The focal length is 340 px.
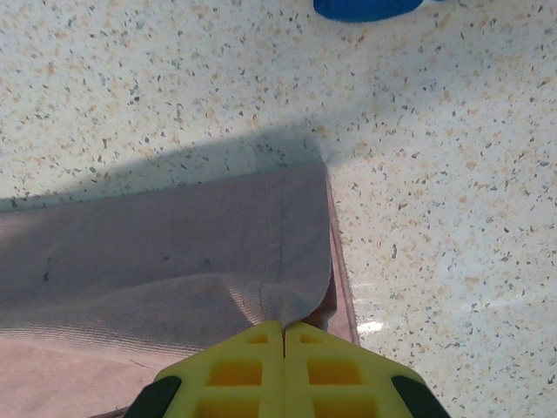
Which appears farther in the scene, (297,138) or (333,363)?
(297,138)

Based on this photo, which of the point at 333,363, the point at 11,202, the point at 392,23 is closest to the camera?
the point at 333,363

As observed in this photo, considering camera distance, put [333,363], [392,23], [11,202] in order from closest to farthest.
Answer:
[333,363], [392,23], [11,202]

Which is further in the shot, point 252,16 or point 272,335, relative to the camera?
point 252,16

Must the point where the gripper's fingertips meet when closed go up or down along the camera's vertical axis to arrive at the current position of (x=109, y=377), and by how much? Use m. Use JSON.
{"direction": "down", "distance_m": 0.059}

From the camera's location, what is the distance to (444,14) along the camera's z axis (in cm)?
15.6

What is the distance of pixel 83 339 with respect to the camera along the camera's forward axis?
12.9 cm

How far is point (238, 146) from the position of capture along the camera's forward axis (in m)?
0.170

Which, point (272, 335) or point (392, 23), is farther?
point (392, 23)

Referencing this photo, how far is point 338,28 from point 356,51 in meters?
0.014

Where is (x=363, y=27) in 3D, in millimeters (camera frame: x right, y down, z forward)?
(39, -86, 158)

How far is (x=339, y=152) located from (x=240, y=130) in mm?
50

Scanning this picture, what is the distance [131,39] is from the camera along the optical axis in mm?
161

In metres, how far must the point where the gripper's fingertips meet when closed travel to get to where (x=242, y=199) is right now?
0.082

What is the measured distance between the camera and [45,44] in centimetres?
16.3

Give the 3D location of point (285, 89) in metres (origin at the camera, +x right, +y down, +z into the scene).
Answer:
(0.003, -0.059, 0.164)

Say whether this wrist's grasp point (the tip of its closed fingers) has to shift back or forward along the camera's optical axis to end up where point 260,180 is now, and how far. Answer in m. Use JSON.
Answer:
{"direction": "forward", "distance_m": 0.075}

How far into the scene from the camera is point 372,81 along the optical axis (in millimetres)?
162

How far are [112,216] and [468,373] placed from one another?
0.690ft

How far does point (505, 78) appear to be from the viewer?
161 millimetres

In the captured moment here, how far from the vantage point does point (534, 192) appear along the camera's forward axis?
17.0 centimetres

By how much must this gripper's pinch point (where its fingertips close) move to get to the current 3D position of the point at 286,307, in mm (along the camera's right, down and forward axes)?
(1, -7, 7)

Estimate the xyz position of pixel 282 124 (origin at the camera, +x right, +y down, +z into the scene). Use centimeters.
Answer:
(0.1, -4.3, 16.7)

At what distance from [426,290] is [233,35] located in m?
0.162

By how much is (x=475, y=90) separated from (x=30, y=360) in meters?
0.275

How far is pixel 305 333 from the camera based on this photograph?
82 millimetres
